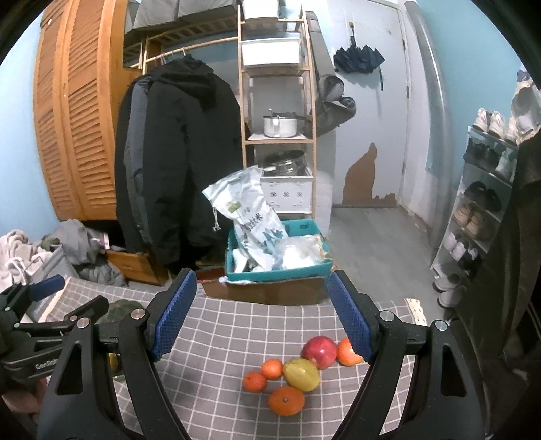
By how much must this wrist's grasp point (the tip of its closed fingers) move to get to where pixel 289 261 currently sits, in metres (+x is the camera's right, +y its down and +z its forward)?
(0.090, 0.104, 0.553)

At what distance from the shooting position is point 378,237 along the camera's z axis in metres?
1.331

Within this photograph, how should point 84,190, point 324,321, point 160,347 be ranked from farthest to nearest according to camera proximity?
1. point 84,190
2. point 324,321
3. point 160,347

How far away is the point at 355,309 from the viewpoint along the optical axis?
77 millimetres

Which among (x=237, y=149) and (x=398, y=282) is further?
(x=398, y=282)

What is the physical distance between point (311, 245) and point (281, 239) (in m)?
0.133

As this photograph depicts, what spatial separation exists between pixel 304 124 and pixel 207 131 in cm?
47.2

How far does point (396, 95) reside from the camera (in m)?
1.225

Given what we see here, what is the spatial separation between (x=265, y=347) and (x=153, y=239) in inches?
21.48

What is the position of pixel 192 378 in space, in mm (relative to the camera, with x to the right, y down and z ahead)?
(-142, 325, 318)

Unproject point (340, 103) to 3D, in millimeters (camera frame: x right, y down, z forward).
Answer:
(317, -466, 708)

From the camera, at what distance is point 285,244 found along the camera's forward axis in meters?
0.688

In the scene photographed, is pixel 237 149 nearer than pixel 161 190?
No

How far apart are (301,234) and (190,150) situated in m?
0.546

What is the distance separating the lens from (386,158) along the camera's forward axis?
1506 mm

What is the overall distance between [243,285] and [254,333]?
0.237 m

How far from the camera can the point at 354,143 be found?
148.4 centimetres

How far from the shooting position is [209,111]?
0.758m

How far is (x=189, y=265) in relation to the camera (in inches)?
39.82

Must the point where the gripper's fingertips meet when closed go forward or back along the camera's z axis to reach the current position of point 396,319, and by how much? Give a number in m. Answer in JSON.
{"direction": "back", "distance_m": 0.064}

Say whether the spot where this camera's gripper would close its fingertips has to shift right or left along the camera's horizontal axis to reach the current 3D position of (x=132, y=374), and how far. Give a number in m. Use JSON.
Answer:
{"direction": "left", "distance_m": 0.041}

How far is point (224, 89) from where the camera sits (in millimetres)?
844

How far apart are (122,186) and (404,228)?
1.852 meters

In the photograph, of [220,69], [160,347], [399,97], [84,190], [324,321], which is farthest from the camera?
[399,97]

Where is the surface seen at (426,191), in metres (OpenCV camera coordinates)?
(1.356, -0.232, 1.318)

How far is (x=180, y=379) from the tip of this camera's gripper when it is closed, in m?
0.379

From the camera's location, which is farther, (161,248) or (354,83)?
(354,83)
